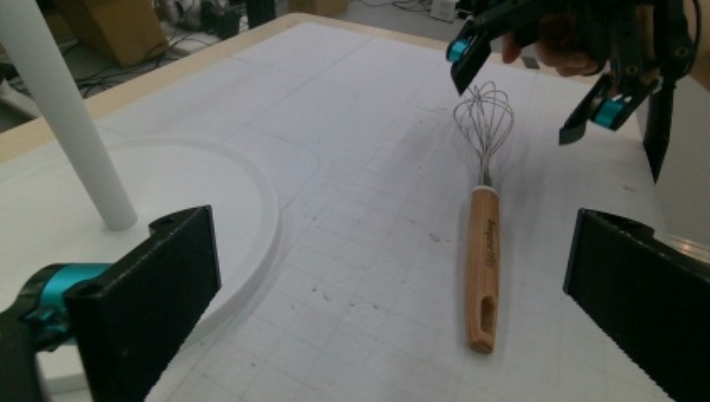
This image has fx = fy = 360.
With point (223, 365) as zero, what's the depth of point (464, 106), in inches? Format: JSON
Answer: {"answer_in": 9.3}
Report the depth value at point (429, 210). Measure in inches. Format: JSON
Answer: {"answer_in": 11.3}
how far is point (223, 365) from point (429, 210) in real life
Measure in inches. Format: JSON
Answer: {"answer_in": 7.0}
